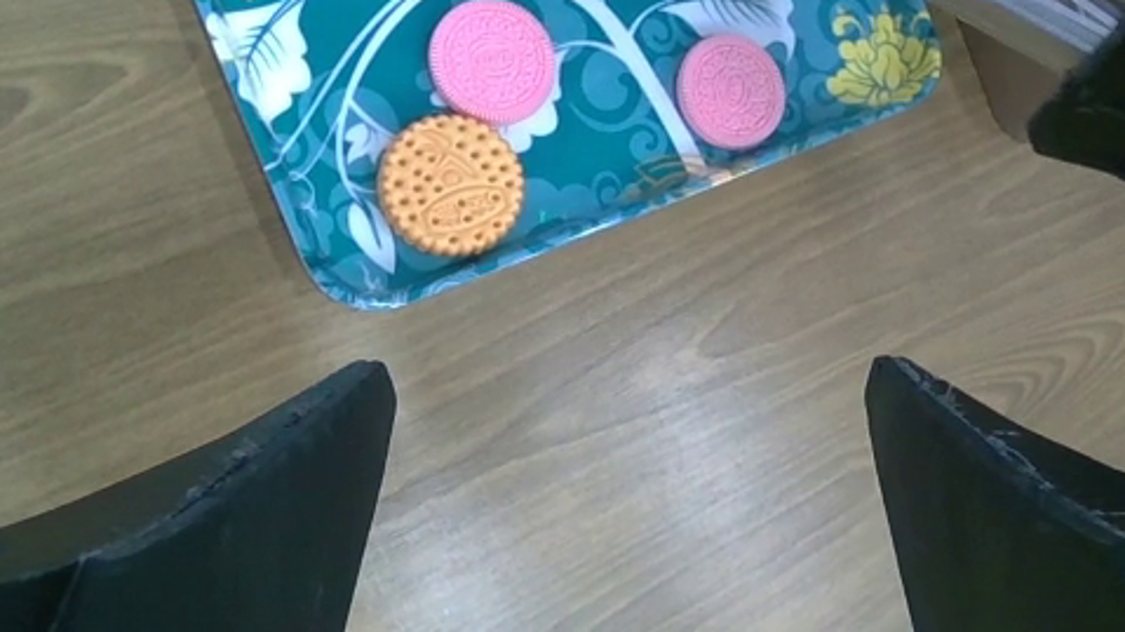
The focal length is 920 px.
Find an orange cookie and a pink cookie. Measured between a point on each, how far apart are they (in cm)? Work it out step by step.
Orange cookie: pixel (449, 172), depth: about 30.5 cm
Pink cookie: pixel (492, 48), depth: about 32.0 cm
Difference in the image plane: about 4.7 cm
Depth difference = 32.0 - 30.5 = 1.5 cm
Distance = sqrt(difference in the image plane^2 + depth difference^2) = sqrt(4.7^2 + 1.5^2) = 4.9 cm
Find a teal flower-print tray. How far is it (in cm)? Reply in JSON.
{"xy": [318, 12], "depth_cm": 30.4}
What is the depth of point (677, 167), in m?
0.346
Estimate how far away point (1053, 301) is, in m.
0.408
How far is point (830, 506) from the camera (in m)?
0.358
